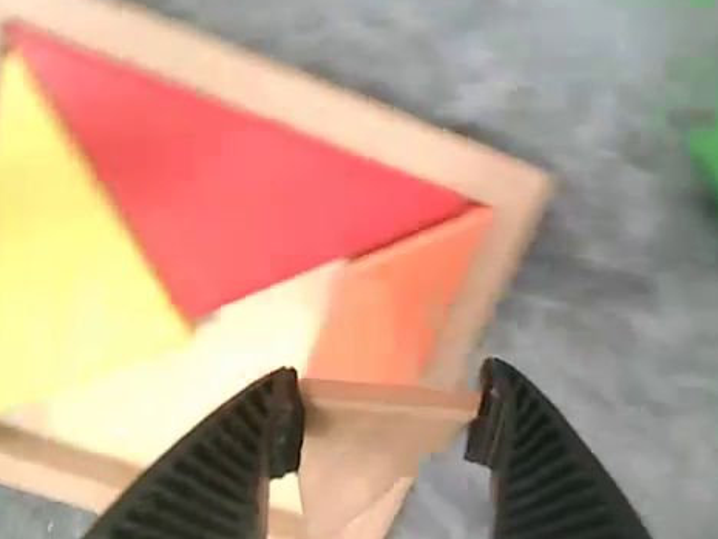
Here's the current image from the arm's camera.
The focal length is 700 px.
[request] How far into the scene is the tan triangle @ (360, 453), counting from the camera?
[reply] approximately 12.8 cm
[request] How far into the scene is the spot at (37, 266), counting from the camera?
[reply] approximately 16.0 cm
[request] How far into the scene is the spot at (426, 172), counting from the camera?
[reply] approximately 14.6 cm
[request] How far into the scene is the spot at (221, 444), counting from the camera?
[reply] approximately 10.2 cm
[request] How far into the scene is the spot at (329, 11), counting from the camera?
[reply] approximately 14.4 cm
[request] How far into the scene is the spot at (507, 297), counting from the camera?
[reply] approximately 16.5 cm
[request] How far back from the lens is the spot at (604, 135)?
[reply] approximately 15.0 cm
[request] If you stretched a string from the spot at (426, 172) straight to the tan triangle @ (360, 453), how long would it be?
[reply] approximately 5.8 cm
